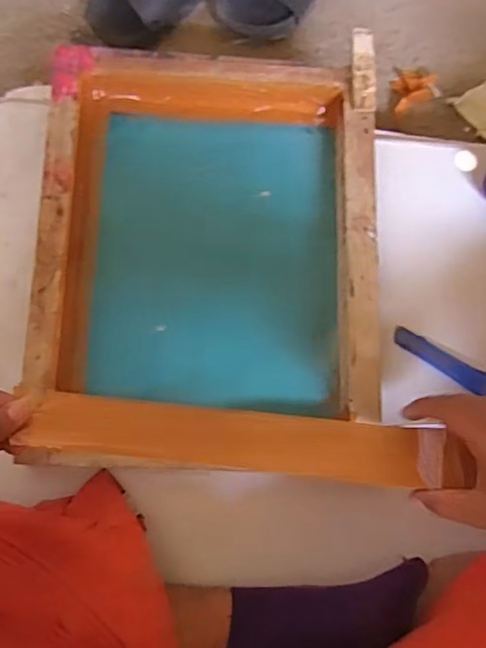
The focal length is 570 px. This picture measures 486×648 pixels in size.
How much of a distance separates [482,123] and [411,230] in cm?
23.0

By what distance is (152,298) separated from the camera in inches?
25.43

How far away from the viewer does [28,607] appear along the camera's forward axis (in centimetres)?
46.3

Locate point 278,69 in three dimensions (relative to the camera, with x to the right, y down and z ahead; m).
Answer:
(0.039, -0.294, 0.673)

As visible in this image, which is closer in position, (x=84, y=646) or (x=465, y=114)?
(x=84, y=646)

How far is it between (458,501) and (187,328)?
0.332 meters

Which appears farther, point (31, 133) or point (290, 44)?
point (290, 44)

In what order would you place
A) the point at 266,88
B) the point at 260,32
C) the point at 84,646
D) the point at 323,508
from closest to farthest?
the point at 84,646 → the point at 323,508 → the point at 266,88 → the point at 260,32

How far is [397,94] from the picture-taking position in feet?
2.633

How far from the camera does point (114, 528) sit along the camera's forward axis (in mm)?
541

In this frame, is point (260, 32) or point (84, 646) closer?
point (84, 646)

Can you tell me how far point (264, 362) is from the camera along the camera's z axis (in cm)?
64.6

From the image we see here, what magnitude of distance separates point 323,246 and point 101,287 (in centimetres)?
26.0

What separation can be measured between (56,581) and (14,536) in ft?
0.176

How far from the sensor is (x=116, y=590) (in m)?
0.509

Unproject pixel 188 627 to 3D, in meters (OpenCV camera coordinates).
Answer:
(-0.049, 0.272, 0.505)

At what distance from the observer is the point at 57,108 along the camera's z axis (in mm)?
636

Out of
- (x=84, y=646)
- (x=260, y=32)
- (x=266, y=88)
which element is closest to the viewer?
(x=84, y=646)

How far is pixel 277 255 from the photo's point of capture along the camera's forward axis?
2.205 feet

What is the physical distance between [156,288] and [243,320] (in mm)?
105

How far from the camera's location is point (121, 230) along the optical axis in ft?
2.132

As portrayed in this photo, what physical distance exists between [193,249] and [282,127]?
0.185 meters

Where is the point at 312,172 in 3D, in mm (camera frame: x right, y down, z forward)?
(81, -179, 691)
